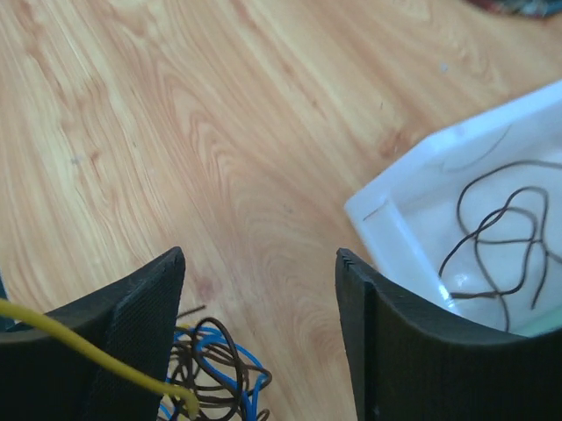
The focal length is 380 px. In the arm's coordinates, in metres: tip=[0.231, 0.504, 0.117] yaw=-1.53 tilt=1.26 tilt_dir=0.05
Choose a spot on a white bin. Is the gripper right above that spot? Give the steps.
White bin: pixel (399, 224)
Going straight down, the gripper lands at: (269, 298)
Gap right in the picture: about 0.072 m
Gap up in the picture: about 0.033 m
Picture right, in the arm's axes = (cos(yaw), sin(yaw)) = (cos(-1.53), sin(-1.53)) = (0.041, -0.999)
Picture up, in the arm's axes = (-sin(yaw), cos(yaw)) = (0.999, 0.041)
Move = gap right * picture right + gap up * picture up = 0.072 * (0.041, -0.999) + 0.033 * (0.999, 0.041) = (0.036, -0.071) m
Target = tip + move = (0.231, 0.504) + (0.036, -0.071) = (0.267, 0.433) m
Length of the move = sqrt(0.036^2 + (-0.071)^2) = 0.080 m
Lined up (within 0.02 m)? 0.080 >= 0.02, so no
